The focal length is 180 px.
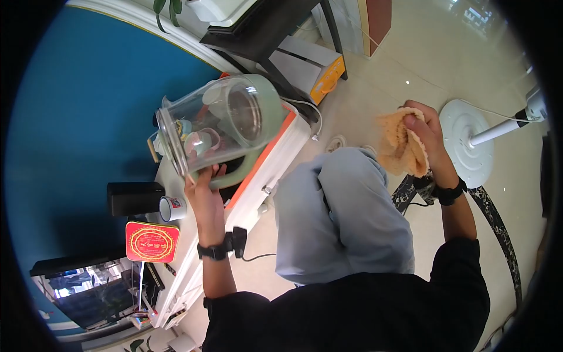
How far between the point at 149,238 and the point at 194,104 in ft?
1.610

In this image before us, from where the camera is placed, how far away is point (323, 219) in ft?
1.124

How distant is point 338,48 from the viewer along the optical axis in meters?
0.540

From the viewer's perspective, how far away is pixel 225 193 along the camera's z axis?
0.542m

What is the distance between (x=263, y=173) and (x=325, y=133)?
393 mm

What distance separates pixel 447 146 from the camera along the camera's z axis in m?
0.540

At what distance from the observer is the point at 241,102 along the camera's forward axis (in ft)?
1.031

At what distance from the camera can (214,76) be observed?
573 millimetres

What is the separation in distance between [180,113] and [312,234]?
21.52 inches

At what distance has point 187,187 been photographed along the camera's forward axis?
1.020 feet

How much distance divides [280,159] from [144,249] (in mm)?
609

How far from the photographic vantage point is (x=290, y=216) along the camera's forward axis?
0.330 metres

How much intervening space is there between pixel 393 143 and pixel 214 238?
1.071 feet

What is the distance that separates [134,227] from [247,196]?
1.361ft

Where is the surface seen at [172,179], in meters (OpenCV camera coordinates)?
(-0.375, 0.007, 0.558)

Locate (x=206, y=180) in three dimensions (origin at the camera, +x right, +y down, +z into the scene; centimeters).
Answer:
(-12.9, 0.4, 30.7)

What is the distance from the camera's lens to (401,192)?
0.667 meters

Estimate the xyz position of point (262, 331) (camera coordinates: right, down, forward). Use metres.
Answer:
(-0.102, 0.938, 0.800)
